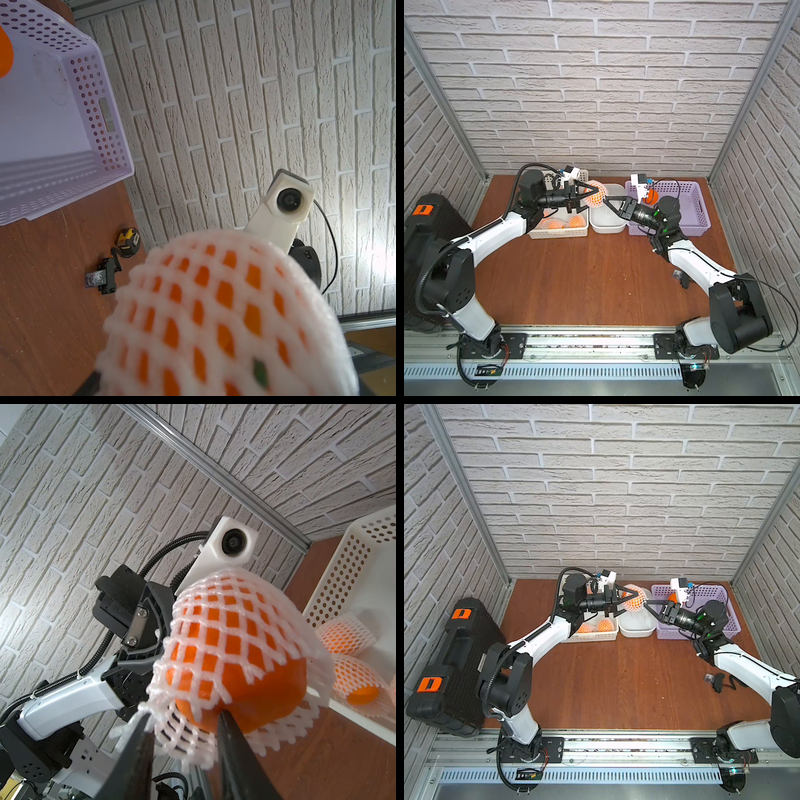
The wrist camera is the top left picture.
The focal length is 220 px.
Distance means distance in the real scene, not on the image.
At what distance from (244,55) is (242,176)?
293 mm

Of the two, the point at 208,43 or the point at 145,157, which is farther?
the point at 145,157

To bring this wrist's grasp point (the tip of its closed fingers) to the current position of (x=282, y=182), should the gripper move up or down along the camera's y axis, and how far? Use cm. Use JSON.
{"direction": "up", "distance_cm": 6.5}

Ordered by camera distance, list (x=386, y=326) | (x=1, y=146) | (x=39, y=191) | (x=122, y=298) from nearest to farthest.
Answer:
(x=122, y=298) < (x=1, y=146) < (x=39, y=191) < (x=386, y=326)

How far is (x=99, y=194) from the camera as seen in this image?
1.767 ft

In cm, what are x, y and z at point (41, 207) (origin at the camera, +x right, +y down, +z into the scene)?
(-19.9, 1.2, 31.2)

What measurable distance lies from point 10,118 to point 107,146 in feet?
0.573

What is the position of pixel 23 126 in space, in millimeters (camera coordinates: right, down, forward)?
(-273, -106, 389)

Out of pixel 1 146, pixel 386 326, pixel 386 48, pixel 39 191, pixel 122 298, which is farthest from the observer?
pixel 386 326

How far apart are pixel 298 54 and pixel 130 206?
0.585 m

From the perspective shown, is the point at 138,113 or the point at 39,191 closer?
the point at 39,191

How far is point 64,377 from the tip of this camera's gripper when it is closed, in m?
0.406

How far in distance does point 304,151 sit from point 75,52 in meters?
0.572

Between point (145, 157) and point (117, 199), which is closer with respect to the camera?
point (117, 199)

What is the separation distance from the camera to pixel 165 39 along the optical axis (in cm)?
58.8

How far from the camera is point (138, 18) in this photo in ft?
1.921

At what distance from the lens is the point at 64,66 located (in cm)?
49.5

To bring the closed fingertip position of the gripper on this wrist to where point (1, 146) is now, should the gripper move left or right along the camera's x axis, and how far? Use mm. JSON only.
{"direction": "left", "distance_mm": 286}

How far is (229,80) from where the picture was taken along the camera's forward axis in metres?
0.586

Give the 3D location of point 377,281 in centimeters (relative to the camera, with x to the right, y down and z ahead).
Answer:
(59.4, 25.8, 65.7)

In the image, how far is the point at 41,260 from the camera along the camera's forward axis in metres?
0.372

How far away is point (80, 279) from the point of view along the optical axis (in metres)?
0.436

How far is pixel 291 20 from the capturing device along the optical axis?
52.5 centimetres

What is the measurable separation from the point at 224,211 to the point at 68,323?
17.56 inches

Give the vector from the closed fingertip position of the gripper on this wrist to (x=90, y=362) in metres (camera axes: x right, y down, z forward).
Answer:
(-0.201, 0.223, 0.322)

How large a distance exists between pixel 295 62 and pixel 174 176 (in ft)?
1.420

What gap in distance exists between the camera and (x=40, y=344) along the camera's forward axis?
1.120 ft
